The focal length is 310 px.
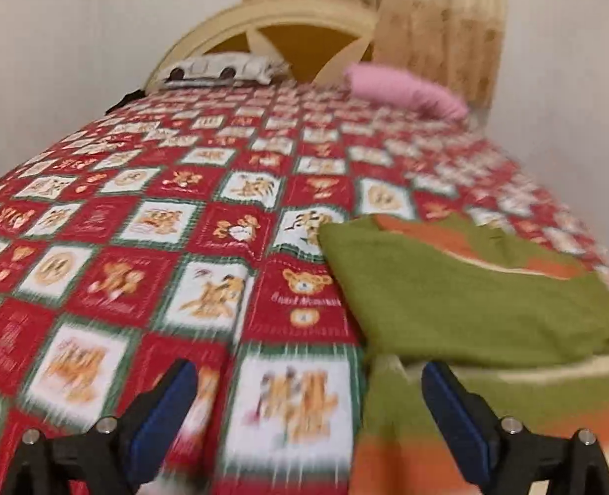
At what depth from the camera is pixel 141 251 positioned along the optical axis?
0.899 feet

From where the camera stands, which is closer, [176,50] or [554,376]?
[554,376]

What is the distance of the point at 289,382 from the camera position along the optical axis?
7.01 inches

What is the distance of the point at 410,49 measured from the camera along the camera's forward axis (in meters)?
1.340

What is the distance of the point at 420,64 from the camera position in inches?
54.35

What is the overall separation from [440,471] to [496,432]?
9.6 cm

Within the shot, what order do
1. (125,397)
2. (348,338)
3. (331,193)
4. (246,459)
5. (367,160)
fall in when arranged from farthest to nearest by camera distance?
(367,160) → (331,193) → (348,338) → (125,397) → (246,459)

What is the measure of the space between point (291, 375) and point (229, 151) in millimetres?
414

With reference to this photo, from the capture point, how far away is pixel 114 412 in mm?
144

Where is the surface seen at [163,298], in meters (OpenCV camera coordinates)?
(-0.117, 0.040, 0.230)

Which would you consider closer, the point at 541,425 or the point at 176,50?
the point at 541,425

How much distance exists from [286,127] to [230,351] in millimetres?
584

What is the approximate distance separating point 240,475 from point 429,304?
174mm

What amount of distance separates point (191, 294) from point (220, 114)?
67.9 centimetres

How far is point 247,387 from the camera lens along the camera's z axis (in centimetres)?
17.3

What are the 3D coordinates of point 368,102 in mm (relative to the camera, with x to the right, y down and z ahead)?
(248, -580, 1095)

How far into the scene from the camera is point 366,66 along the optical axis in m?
1.281

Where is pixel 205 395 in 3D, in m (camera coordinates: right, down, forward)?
(-0.063, 0.092, 0.168)

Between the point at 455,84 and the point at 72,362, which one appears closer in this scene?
the point at 72,362

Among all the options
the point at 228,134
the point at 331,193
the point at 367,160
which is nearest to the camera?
the point at 331,193

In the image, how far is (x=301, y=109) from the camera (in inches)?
34.00

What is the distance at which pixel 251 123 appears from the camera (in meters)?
0.690

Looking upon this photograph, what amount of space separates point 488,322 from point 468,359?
4.9 centimetres
